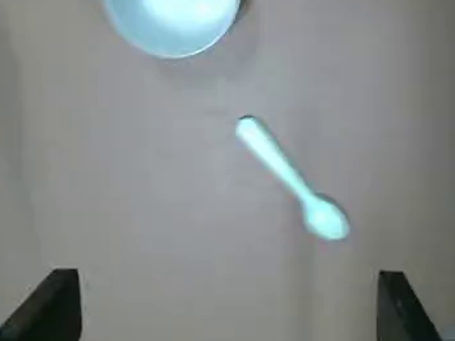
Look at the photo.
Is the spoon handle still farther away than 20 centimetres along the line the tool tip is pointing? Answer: yes
